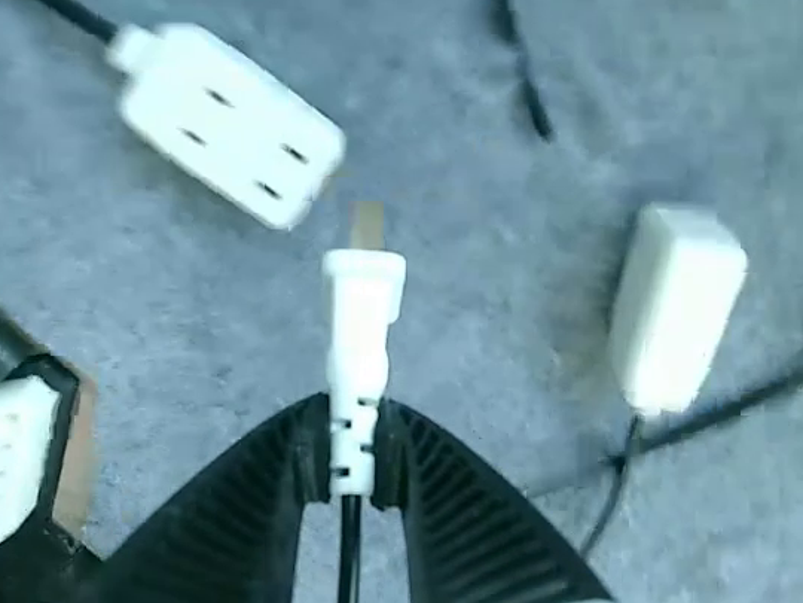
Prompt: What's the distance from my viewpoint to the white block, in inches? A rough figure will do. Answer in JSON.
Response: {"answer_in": 7}

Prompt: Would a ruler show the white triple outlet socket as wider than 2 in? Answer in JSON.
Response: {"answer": false}

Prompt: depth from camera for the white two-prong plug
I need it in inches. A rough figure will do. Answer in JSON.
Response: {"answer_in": 5}

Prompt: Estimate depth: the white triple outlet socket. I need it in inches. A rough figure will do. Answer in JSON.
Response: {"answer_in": 7}

